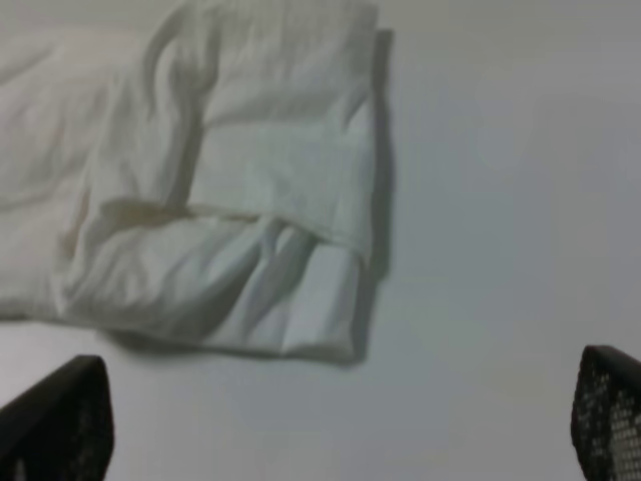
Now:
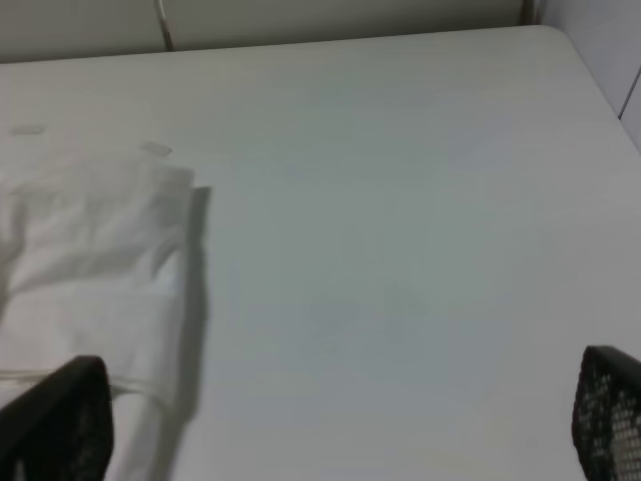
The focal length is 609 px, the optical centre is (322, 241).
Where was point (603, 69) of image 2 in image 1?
out of view
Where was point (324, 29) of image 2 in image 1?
out of view
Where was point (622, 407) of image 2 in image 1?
on the gripper
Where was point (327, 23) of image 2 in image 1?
out of view
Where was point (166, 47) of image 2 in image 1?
out of view
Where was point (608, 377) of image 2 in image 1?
on the gripper
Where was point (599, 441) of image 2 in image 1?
on the gripper
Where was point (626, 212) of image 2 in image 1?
out of view
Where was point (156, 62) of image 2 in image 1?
out of view
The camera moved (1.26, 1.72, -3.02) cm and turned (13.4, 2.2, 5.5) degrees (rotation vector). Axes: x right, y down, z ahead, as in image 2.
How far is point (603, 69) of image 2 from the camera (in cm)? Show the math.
In image 1: out of view, so can't triangulate
Depth by eye ≈ 55.1 cm
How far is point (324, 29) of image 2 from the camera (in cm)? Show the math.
In image 1: out of view, so can't triangulate
Depth by eye ≈ 65.0 cm
